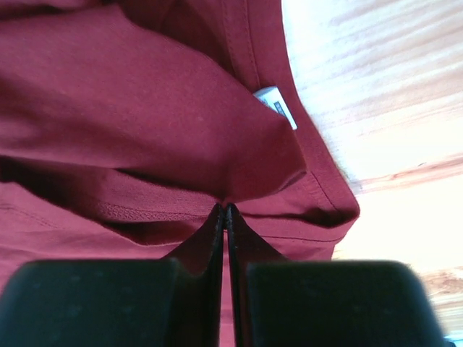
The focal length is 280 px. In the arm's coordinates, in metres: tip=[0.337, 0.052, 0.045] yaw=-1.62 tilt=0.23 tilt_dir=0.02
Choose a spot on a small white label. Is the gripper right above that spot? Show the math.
Small white label: pixel (269, 95)
Where the gripper would land: (227, 188)
Offset right in the picture ≈ 0.020 m
Offset up in the picture ≈ 0.055 m
Picture right, in the arm's axes = (cos(yaw), sin(yaw)) = (cos(-1.62), sin(-1.62)) = (-0.049, -0.999)
Picture up, in the arm's axes = (-sin(yaw), cos(yaw)) = (0.999, -0.049)
Move = offset right × picture right + offset up × picture up = 0.020 × (-0.049, -0.999) + 0.055 × (0.999, -0.049) = (0.054, -0.023) m
Target = tip + move = (0.337, 0.052) + (0.054, -0.023) = (0.391, 0.029) m
Distance to move = √(0.054² + (-0.023)²) = 0.059 m
Lined up (within 0.02 m)? 0.059 ≥ 0.02, so no
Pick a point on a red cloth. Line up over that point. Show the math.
Red cloth: pixel (134, 124)
Where the gripper would land: (227, 188)
Offset right in the picture ≈ -0.048 m
Offset up in the picture ≈ 0.040 m
Picture right, in the arm's axes = (cos(yaw), sin(yaw)) = (cos(-1.62), sin(-1.62)) = (-0.049, -0.999)
Picture up, in the arm's axes = (-sin(yaw), cos(yaw)) = (0.999, -0.049)
Move = offset right × picture right + offset up × picture up = -0.048 × (-0.049, -0.999) + 0.040 × (0.999, -0.049) = (0.042, 0.046) m
Target = tip + move = (0.337, 0.052) + (0.042, 0.046) = (0.379, 0.098) m
Distance to move = √(0.042² + 0.046²) = 0.062 m
Lined up before the move (within 0.02 m)? 0.062 ≥ 0.02, so no
